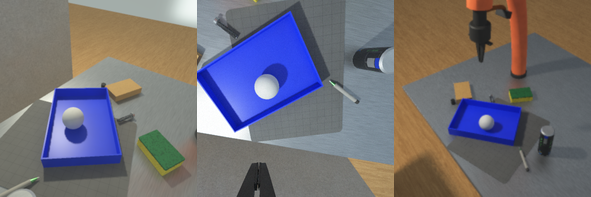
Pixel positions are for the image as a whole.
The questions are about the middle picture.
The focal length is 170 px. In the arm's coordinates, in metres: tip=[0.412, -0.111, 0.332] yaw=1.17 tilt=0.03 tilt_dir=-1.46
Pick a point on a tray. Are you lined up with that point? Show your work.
Tray: pixel (256, 60)
Spot straight below the gripper: (267, 94)
Gap right in the picture: about -0.030 m
Gap up in the picture: about 0.079 m
Picture right, in the arm's axes = (cos(yaw), sin(yaw)) = (cos(1.17), sin(1.17)) = (0.390, 0.921)
Picture up, in the arm's axes = (-sin(yaw), cos(yaw)) = (-0.921, 0.390)
Move = gap right * picture right + gap up * picture up = -0.030 * (0.390, 0.921) + 0.079 * (-0.921, 0.390) = (-0.084, 0.003) m
Target = tip + move = (0.412, -0.111) + (-0.084, 0.003) = (0.328, -0.108) m
Distance to move = sqrt((-0.084)^2 + 0.003^2) = 0.084 m
Lined up (within 0.02 m)? 0.084 >= 0.02, so no
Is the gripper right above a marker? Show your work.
Marker: pixel (344, 92)
Spot straight below the gripper: (267, 94)
Gap right in the picture: about 0.223 m
Gap up in the picture: about -0.012 m
Picture right, in the arm's axes = (cos(yaw), sin(yaw)) = (cos(1.17), sin(1.17)) = (0.390, 0.921)
Picture up, in the arm's axes = (-sin(yaw), cos(yaw)) = (-0.921, 0.390)
Move = gap right * picture right + gap up * picture up = 0.223 * (0.390, 0.921) + (-0.012) * (-0.921, 0.390) = (0.098, 0.201) m
Target = tip + move = (0.412, -0.111) + (0.098, 0.201) = (0.510, 0.090) m
Distance to move = sqrt(0.098^2 + 0.201^2) = 0.224 m
Lined up (within 0.02 m)? 0.224 >= 0.02, so no
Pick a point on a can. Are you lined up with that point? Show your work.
Can: pixel (380, 59)
Spot straight below the gripper: (267, 94)
Gap right in the picture: about 0.234 m
Gap up in the picture: about 0.083 m
Picture right, in the arm's axes = (cos(yaw), sin(yaw)) = (cos(1.17), sin(1.17)) = (0.390, 0.921)
Picture up, in the arm's axes = (-sin(yaw), cos(yaw)) = (-0.921, 0.390)
Move = gap right * picture right + gap up * picture up = 0.234 * (0.390, 0.921) + 0.083 * (-0.921, 0.390) = (0.015, 0.248) m
Target = tip + move = (0.412, -0.111) + (0.015, 0.248) = (0.427, 0.137) m
Distance to move = sqrt(0.015^2 + 0.248^2) = 0.248 m
Lined up (within 0.02 m)? 0.248 >= 0.02, so no
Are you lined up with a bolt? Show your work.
Bolt: pixel (224, 28)
Spot straight below the gripper: (267, 94)
Gap right in the picture: about -0.105 m
Gap up in the picture: about 0.159 m
Picture right, in the arm's axes = (cos(yaw), sin(yaw)) = (cos(1.17), sin(1.17)) = (0.390, 0.921)
Picture up, in the arm's axes = (-sin(yaw), cos(yaw)) = (-0.921, 0.390)
Move = gap right * picture right + gap up * picture up = -0.105 * (0.390, 0.921) + 0.159 * (-0.921, 0.390) = (-0.187, -0.035) m
Target = tip + move = (0.412, -0.111) + (-0.187, -0.035) = (0.225, -0.146) m
Distance to move = sqrt((-0.187)^2 + (-0.035)^2) = 0.190 m
Lined up (within 0.02 m)? 0.190 >= 0.02, so no
